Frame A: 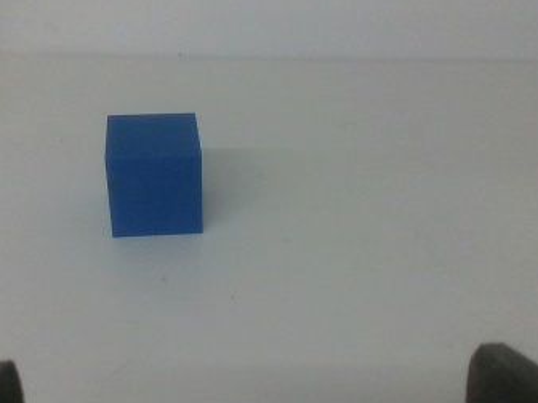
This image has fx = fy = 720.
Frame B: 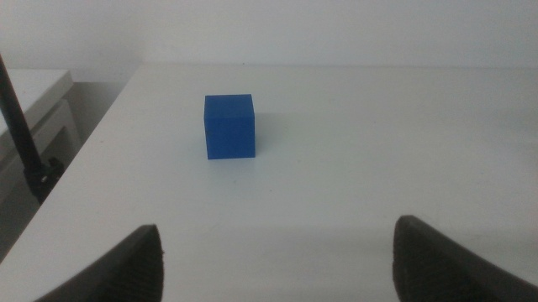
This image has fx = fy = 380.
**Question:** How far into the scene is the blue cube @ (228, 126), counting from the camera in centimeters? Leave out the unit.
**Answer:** 37.9

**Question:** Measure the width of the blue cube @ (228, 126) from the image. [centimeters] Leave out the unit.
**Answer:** 4.9

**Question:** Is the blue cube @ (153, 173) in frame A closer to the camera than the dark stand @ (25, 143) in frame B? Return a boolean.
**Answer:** true

